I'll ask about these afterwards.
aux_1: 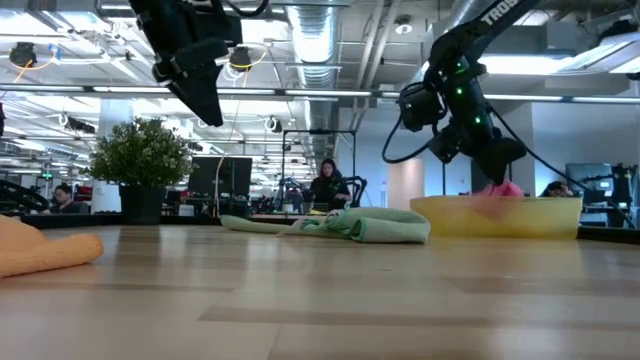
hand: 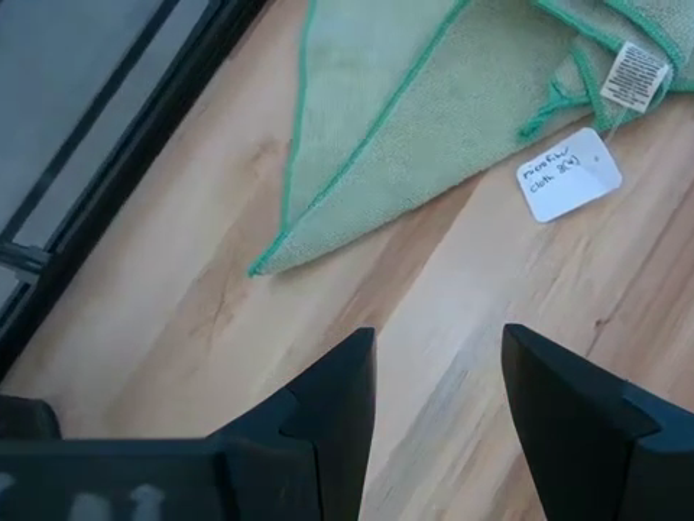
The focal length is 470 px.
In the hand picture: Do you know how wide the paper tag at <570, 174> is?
5.1 cm
